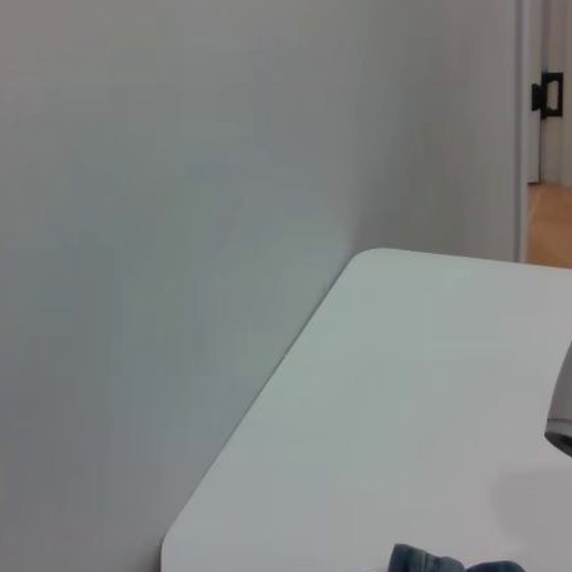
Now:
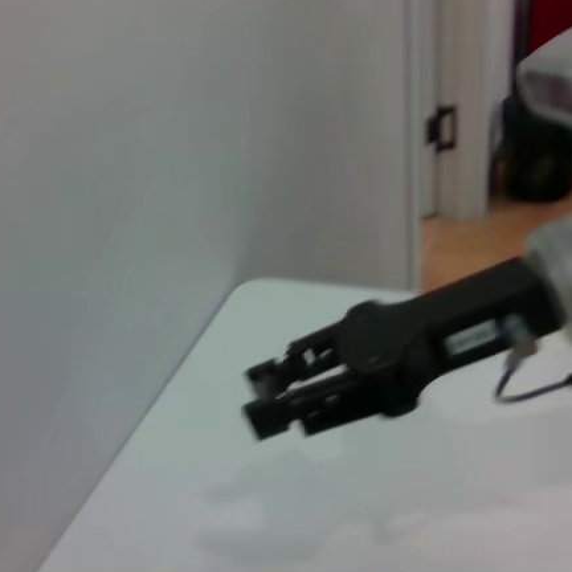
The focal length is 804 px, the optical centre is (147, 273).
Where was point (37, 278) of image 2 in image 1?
[188, 248]
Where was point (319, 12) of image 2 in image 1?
out of view
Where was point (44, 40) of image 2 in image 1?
[199, 31]
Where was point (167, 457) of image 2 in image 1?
[296, 414]
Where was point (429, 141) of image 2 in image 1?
[534, 107]
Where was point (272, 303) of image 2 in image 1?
[391, 273]
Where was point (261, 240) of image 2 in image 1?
[377, 211]
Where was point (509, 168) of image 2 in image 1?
out of view
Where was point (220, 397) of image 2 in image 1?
[344, 361]
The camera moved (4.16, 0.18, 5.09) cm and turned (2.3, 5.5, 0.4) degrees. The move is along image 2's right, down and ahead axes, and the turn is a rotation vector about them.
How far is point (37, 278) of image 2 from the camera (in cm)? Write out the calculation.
Same point in image 1: (188, 248)
Lens distortion: small
With the camera's turn undone = (188, 248) rotated by (-2.3, -5.5, -0.4) degrees = (111, 280)
Parallax in x = 111 - 37 = 74 px
Pixels from centre = 111 - 147 = -36 px
Depth = (focal length × move right - pixels from centre × move ahead) / parallax = (804 × 4.16 - (-36) × 5.09) / 74 = (3344.64 - (-183.24)) / 74 = 3527.88 / 74 = 47.7 cm
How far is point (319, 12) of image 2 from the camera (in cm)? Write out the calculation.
Same point in image 1: out of view, so can't triangulate
Depth by eye ≈ 86.8 cm
